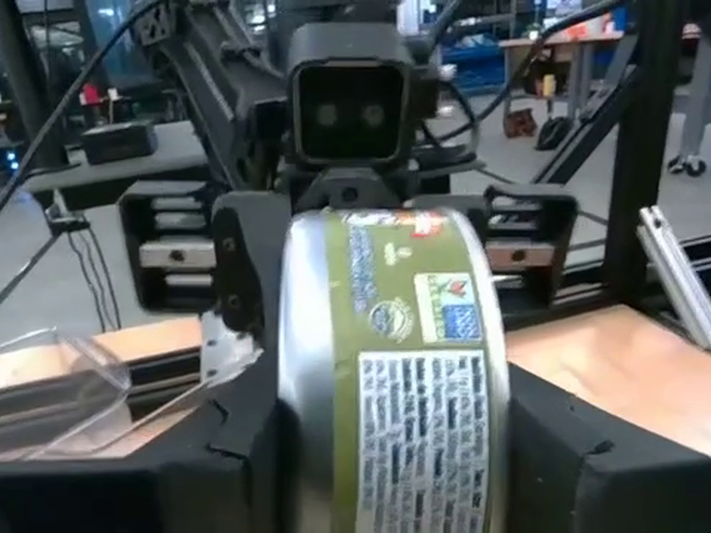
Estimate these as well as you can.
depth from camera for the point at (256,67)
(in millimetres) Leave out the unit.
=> 345
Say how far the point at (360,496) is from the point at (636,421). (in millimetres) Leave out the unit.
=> 371
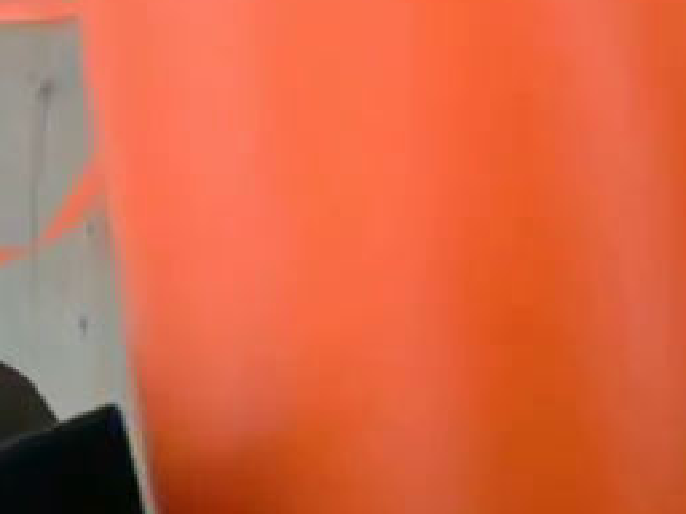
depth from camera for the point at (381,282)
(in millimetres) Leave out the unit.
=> 70
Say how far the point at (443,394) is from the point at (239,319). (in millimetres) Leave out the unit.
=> 18
